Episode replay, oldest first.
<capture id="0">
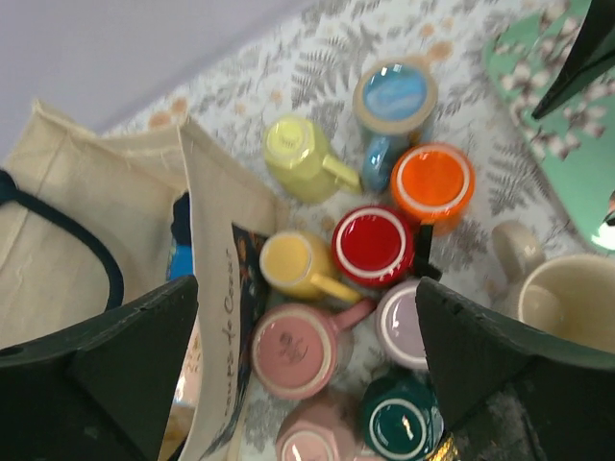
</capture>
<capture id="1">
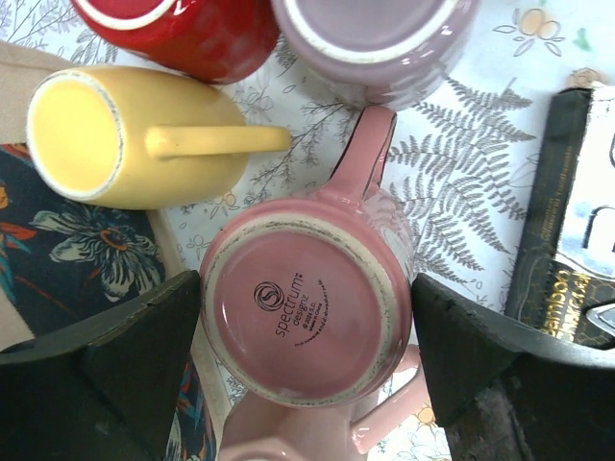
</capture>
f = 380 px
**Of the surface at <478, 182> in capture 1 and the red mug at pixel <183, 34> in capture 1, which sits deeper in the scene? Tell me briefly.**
The surface at <478, 182> in capture 1, by depth.

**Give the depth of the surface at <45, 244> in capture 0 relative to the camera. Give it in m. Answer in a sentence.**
Its depth is about 0.325 meters.

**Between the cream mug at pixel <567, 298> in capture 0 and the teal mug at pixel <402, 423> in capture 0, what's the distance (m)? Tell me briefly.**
0.213 meters

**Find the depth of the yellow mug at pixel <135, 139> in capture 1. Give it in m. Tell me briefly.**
Depth: 0.162 meters.

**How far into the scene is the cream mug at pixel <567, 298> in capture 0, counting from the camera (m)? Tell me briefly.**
Roughly 0.372 meters.

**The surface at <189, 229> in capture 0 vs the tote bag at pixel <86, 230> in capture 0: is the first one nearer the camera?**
yes

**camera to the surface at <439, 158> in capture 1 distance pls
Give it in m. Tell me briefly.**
About 0.223 meters.

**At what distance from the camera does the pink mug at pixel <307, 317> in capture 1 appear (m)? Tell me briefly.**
Around 0.133 meters.

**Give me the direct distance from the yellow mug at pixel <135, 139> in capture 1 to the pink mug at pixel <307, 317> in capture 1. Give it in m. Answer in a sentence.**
That's roughly 0.108 meters.

